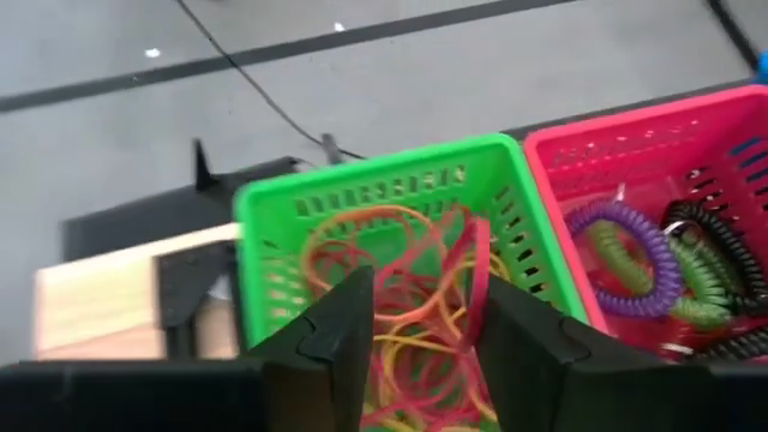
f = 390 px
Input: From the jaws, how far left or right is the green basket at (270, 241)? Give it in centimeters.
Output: Approximately 5.9 cm to the left.
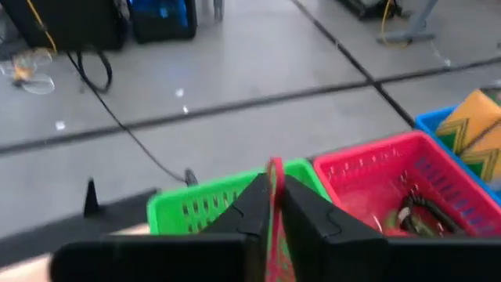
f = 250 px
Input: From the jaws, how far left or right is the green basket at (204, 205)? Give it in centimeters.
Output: Approximately 4.4 cm to the left.
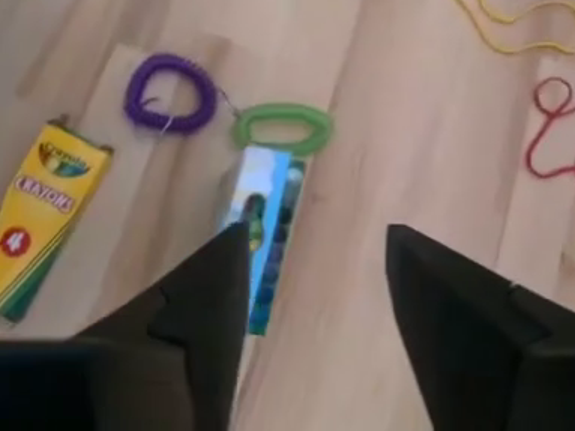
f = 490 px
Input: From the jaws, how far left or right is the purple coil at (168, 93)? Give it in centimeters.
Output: Approximately 7.5 cm to the left.
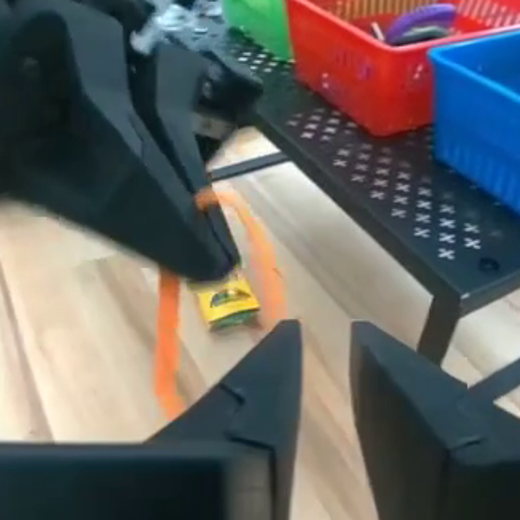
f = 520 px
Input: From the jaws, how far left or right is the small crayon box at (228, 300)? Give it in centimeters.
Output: Approximately 5.0 cm to the left.
